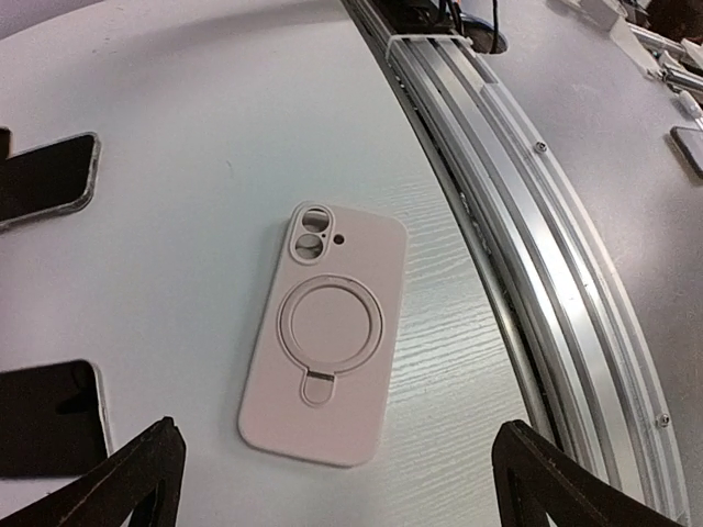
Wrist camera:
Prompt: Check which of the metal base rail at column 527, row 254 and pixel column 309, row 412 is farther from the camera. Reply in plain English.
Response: The metal base rail at column 527, row 254 is more distant.

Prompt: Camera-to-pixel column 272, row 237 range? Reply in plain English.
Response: About 23.5 cm.

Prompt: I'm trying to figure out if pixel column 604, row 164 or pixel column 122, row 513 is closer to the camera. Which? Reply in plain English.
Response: The closer one is pixel column 122, row 513.

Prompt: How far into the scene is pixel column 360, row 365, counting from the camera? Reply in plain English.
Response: It's about 20.2 cm away.

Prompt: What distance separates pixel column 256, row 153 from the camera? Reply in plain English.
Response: Pixel column 256, row 153 sits about 26.4 cm away.

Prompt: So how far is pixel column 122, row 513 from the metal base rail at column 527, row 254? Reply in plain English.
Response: I'd say 25.8 cm.

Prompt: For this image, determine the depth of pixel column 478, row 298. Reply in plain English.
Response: Pixel column 478, row 298 sits about 23.0 cm away.

